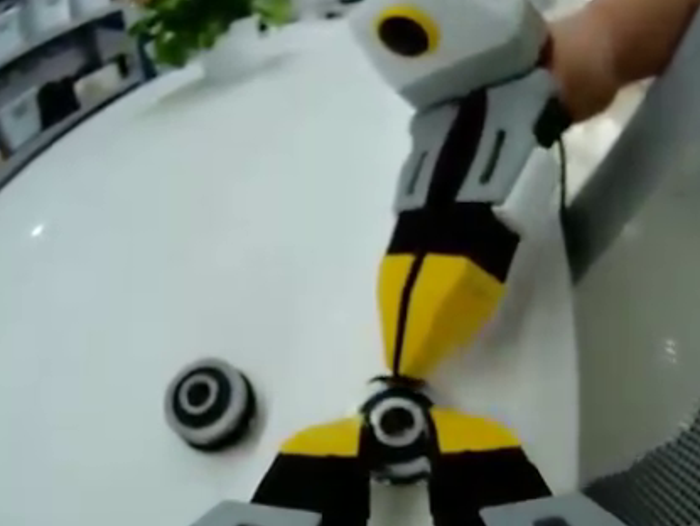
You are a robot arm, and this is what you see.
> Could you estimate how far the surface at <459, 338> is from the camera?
12.4 cm.
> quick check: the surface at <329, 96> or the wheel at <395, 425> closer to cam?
The wheel at <395, 425>.
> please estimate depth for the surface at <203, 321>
19.8 cm.
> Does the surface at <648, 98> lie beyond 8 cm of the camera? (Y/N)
Y.
